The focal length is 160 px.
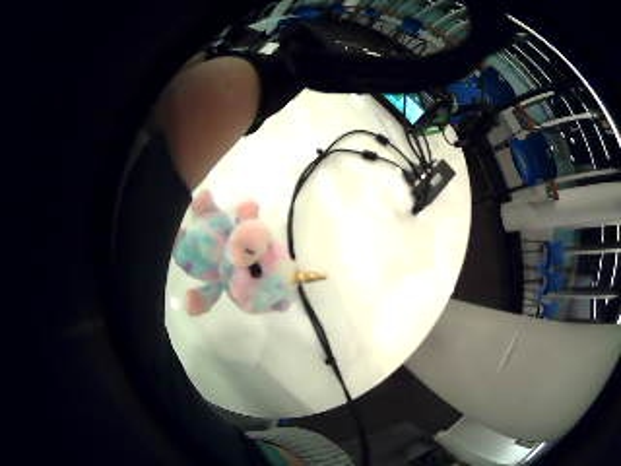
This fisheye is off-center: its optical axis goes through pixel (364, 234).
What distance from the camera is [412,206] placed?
0.791ft

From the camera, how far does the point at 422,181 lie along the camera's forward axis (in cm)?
23.5
